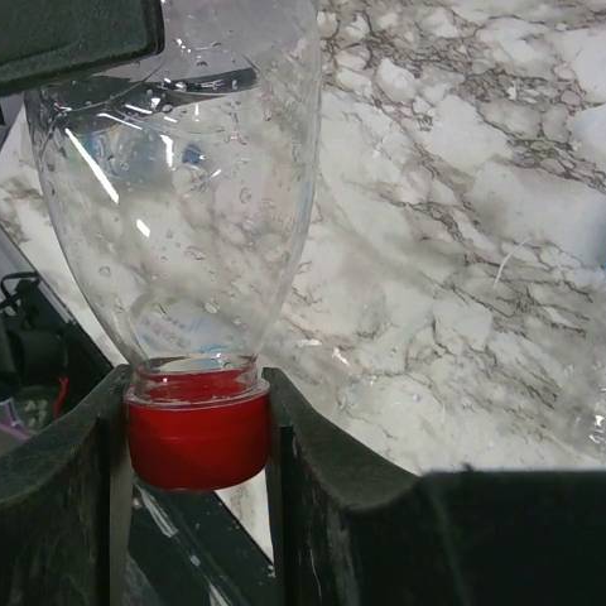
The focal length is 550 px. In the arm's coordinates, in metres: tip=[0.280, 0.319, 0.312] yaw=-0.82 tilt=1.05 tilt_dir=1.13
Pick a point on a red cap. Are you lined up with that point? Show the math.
Red cap: at (196, 445)
Going straight down, the gripper lands at: (436, 351)
Error right in the picture ~ 0.020 m, after correcting for the viewing angle (in raw pixels, the point is left of the landing spot)
Error up in the picture ~ -0.012 m
Picture right, in the arm's axes = (cos(yaw), sin(yaw)) = (cos(-0.82), sin(-0.82)) = (0.682, -0.731)
Picture up, in the arm's axes = (-sin(yaw), cos(yaw)) = (0.731, 0.682)
Move = error right * picture right + error up * picture up = 0.020 * (0.682, -0.731) + (-0.012) * (0.731, 0.682) = (0.005, -0.023) m
New position = tip + move = (0.280, 0.319) + (0.005, -0.023) = (0.285, 0.296) m
Length of the move = sqrt(0.005**2 + (-0.023)**2) = 0.024 m
Lined up (within 0.02 m)? 0.024 >= 0.02, so no
